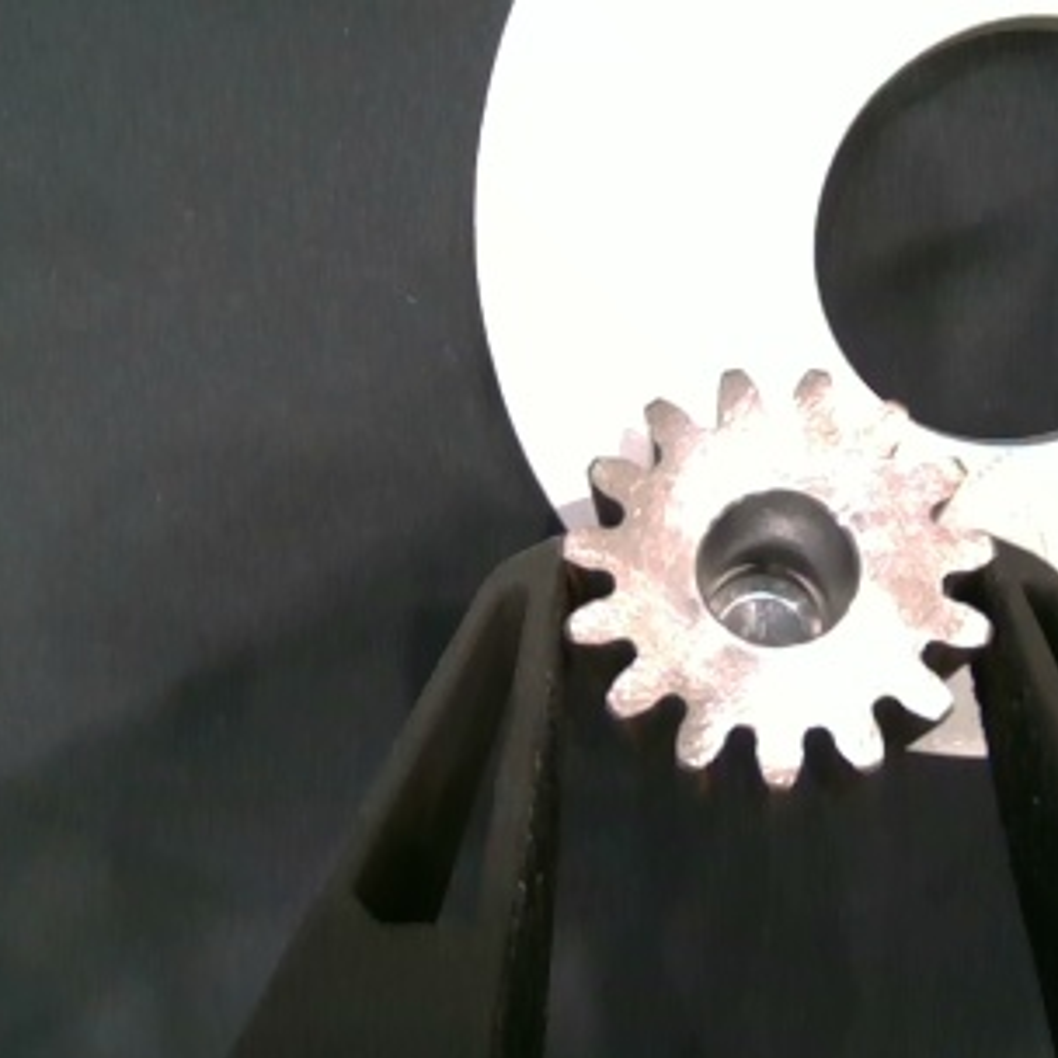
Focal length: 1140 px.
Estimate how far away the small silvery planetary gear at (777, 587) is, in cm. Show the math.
Actual size: about 3.6 cm
Opposite edges: (777, 405), (777, 784)
Size in pixels = 784 - 405 = 379 px
Depth = focal length * actual size / size in pixels = 1140 * 3.6 / 379 = 10.8 cm
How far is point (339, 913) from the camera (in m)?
0.077
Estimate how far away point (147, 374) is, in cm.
16.2
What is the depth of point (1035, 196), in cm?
14.2
